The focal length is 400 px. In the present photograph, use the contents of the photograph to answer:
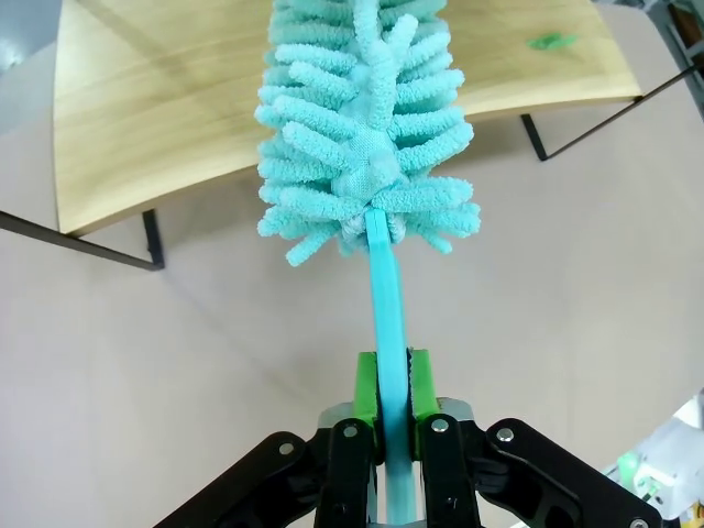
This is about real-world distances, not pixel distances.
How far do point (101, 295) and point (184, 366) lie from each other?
10.4 cm

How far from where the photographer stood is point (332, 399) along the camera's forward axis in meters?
0.339

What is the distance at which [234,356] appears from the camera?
1.087 feet

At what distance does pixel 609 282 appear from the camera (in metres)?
0.390

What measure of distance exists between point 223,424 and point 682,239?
60.6 cm

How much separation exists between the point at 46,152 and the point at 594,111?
25.01 inches

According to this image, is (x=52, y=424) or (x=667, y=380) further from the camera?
(x=667, y=380)

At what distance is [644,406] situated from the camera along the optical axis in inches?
15.20

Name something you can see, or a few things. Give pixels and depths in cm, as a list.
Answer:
- teal duster (369,132): 11.5 cm

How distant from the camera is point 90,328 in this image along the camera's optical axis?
31.3cm

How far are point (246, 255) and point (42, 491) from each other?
0.353 metres

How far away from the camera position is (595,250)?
39.1 centimetres

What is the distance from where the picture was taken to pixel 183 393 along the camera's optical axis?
322 millimetres

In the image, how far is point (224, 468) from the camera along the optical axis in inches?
12.59

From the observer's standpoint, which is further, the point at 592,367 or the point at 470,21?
the point at 592,367

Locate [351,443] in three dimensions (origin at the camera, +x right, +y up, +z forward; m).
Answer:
(0.000, -0.045, 0.097)

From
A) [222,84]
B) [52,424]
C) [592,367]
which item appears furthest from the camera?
[592,367]

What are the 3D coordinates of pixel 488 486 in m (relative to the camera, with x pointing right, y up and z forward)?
(0.038, -0.060, 0.095)
